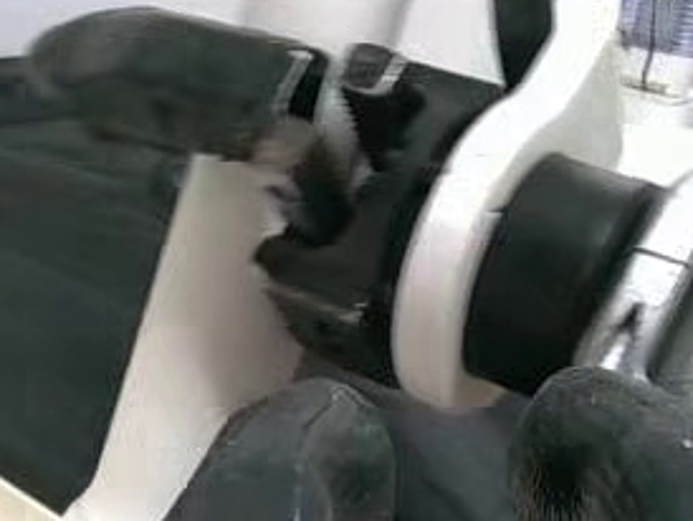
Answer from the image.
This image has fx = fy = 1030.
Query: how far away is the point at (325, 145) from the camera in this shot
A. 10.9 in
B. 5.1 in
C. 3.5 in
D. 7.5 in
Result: D
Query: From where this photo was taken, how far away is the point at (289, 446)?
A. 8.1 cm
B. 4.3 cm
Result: A
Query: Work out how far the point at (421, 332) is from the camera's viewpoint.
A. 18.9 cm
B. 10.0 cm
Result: A
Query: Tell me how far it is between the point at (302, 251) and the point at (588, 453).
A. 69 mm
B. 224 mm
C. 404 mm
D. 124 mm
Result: D
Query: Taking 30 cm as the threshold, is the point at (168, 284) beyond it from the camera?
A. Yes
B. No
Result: B
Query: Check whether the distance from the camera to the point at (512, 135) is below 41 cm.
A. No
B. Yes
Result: B
